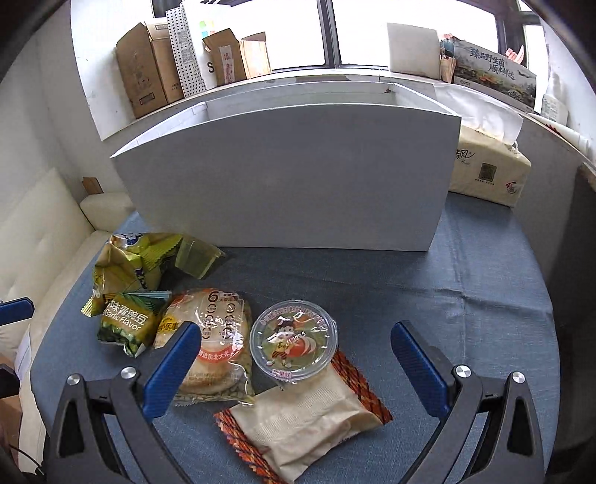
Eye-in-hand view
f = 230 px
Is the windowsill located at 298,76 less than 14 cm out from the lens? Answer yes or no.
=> No.
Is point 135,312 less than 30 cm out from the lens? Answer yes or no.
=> Yes.
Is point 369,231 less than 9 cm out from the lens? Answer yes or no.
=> No.
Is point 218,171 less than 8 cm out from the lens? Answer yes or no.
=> No.
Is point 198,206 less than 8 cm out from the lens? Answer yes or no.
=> No.
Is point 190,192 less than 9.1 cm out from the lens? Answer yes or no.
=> No.
